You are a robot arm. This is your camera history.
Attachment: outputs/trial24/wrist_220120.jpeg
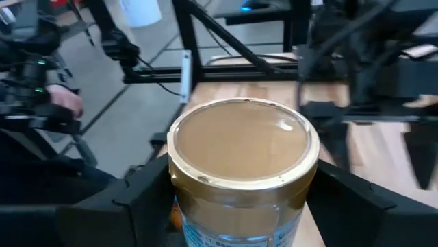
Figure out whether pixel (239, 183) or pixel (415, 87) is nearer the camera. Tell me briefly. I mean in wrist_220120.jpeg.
Pixel (415, 87) and pixel (239, 183) differ in depth, and the closer of them is pixel (239, 183).

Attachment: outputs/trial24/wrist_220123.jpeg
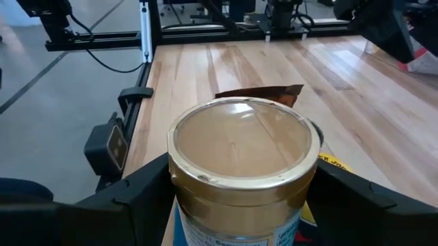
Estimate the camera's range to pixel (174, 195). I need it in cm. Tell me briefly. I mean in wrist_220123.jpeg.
The camera sees pixel (174, 195) at a depth of 9.7 cm.

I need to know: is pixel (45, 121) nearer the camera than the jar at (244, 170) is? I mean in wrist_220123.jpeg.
No

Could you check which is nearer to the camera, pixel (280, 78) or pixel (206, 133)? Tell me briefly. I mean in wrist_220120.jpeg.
Of pixel (280, 78) and pixel (206, 133), the shallower in depth is pixel (206, 133).

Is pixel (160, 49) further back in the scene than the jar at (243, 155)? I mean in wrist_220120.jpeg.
Yes

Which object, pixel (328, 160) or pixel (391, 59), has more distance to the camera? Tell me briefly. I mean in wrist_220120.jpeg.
Measured from the camera, the farther of pixel (328, 160) and pixel (391, 59) is pixel (328, 160).

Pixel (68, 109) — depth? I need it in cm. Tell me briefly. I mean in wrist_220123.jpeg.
Pixel (68, 109) sits 181.3 cm from the camera.

